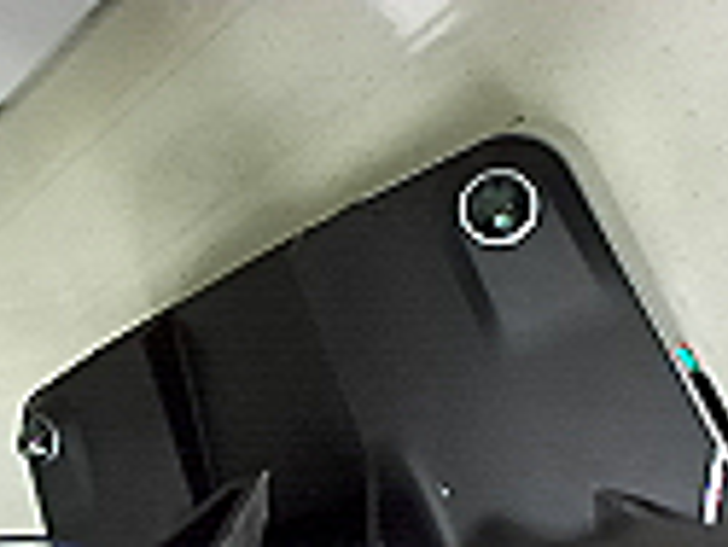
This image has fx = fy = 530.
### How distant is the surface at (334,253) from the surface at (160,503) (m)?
0.304 m.

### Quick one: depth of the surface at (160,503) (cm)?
50.1 cm.

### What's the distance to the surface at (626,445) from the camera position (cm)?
34.4 cm.

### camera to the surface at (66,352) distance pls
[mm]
959 mm.

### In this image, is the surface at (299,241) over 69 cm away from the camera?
No.

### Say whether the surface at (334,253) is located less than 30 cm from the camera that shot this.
No.

